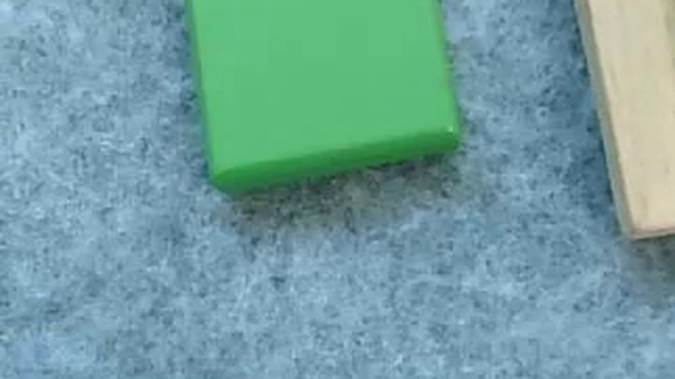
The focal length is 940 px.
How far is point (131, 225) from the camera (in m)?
0.139
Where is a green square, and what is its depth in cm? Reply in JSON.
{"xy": [319, 45], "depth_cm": 12.9}
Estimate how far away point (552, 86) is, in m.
0.133
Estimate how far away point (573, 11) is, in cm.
13.4
